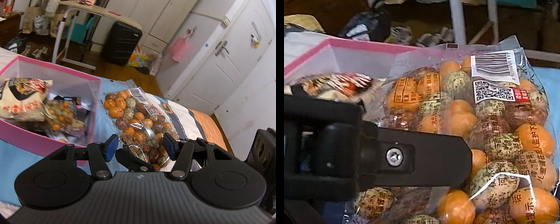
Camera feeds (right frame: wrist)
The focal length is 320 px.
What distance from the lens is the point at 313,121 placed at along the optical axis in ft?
0.207

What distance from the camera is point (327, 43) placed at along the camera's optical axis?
499 millimetres

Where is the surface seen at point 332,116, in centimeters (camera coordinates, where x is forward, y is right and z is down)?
(6.4, -1.8, 0.1)

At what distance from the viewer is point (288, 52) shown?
2.518ft

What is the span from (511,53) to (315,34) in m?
0.757

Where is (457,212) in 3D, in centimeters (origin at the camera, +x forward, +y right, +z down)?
(11.0, 1.2, 3.6)

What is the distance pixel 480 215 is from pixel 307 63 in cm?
43.6

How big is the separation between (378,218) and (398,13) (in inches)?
73.18

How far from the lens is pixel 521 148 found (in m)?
0.124

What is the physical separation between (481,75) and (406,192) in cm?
7.9

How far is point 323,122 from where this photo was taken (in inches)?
2.52

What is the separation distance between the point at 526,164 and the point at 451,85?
0.065m

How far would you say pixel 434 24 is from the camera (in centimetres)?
171.3

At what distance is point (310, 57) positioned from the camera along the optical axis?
18.99 inches

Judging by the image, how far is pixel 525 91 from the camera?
6.06 inches

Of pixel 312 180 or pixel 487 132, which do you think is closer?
pixel 312 180

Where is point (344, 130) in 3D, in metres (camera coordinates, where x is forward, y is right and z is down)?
(0.066, -0.016, 0.004)

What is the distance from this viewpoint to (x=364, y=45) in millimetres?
461

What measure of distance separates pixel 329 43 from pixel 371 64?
0.287 ft
